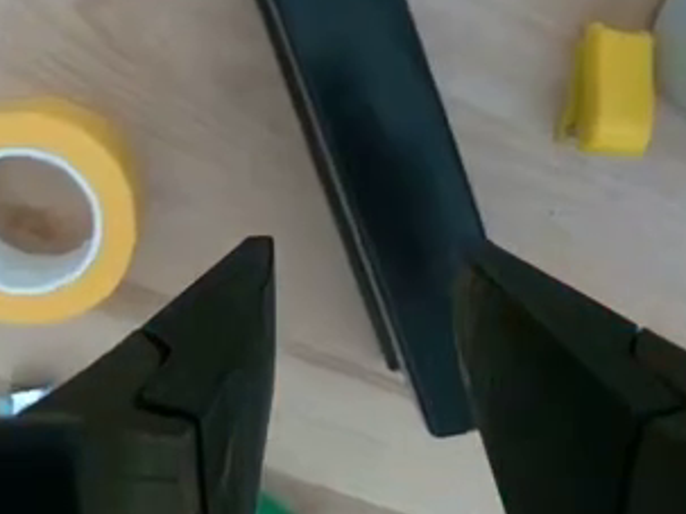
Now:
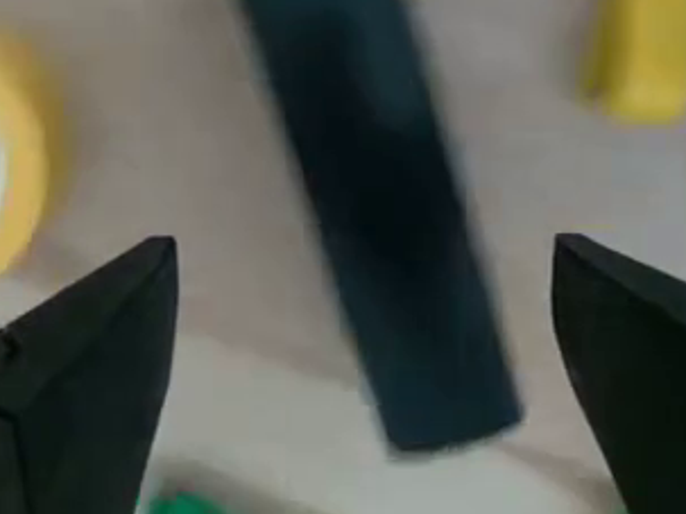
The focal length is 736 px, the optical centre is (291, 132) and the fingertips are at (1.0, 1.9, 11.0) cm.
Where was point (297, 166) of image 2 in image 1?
[337, 199]
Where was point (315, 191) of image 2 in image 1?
[360, 221]
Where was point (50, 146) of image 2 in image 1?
[135, 194]
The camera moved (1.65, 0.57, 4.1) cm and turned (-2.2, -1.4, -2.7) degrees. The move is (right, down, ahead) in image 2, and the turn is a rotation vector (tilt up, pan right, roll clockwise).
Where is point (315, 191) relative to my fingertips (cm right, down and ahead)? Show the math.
Same point in image 1: (360, 221)
Lens distortion: small
Corrected for the turn = (360, 221) rotated by (2.2, 1.4, 2.7) degrees = (374, 196)
Parallax in x = 374 - 315 = 59 px
Pixels from centre = 374 - 291 = 83 px
Depth = (focal length * move right - pixels from centre * move ahead) / parallax = (736 * 1.65 - 83 * 4.1) / 59 = (1214.4 - 340.3) / 59 = 874.1 / 59 = 14.8 cm
Right of the camera = (x - centre x) * depth / focal length = (315 - 291) * 14.8 / 736 = 0.5 cm
Down from the camera = (y - centre y) * depth / focal length = (191 - 132) * 14.8 / 736 = 1.2 cm
Offset = (right, down, depth) - fingertips = (0.5, 1.2, 14.8) - (1.0, 1.9, 11.0) = (-0.5, -0.7, 3.8) cm
Would closing now pinch that exact spot? no
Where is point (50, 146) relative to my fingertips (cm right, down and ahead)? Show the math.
Same point in image 1: (135, 194)
Lens distortion: small
Corrected for the turn = (135, 194) rotated by (2.2, 1.4, 2.7) degrees = (152, 158)
Parallax in x = 152 - 50 = 102 px
Pixels from centre = 152 - 291 = -139 px
Depth = (focal length * move right - pixels from centre * move ahead) / parallax = (736 * 1.65 - (-139) * 4.1) / 102 = (1214.4 - (-569.9)) / 102 = 1784.3 / 102 = 17.5 cm
Right of the camera = (x - centre x) * depth / focal length = (50 - 291) * 17.5 / 736 = -5.7 cm
Down from the camera = (y - centre y) * depth / focal length = (146 - 132) * 17.5 / 736 = 0.3 cm
Offset = (right, down, depth) - fingertips = (-5.7, 0.3, 17.5) - (1.0, 1.9, 11.0) = (-6.7, -1.6, 6.5) cm
Would closing now pinch that exact spot? no
